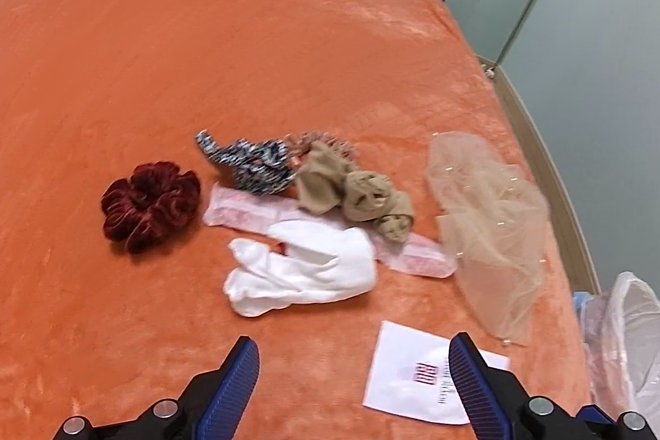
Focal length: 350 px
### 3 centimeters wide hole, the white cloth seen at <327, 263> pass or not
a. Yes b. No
b. No

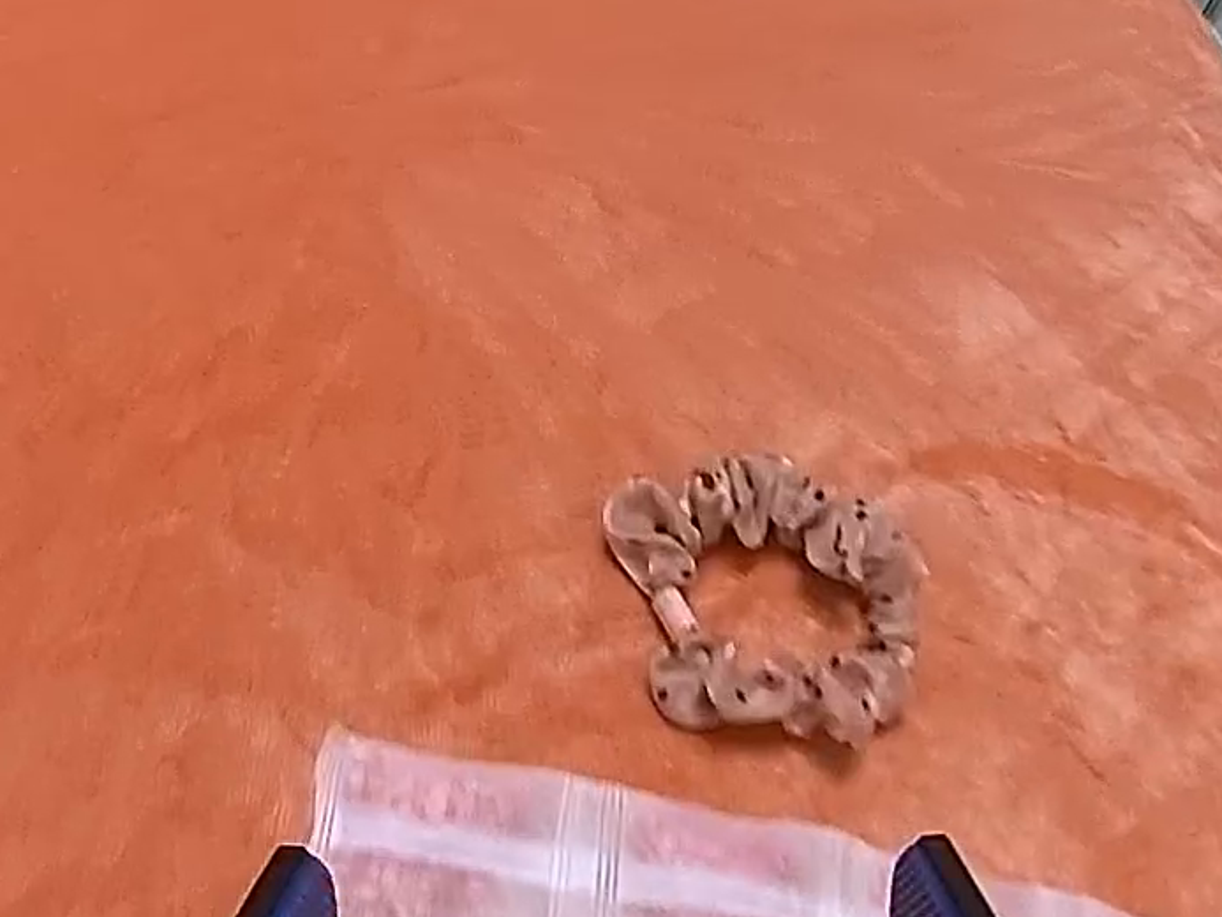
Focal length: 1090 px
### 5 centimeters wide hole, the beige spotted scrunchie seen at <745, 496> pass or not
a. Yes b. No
b. No

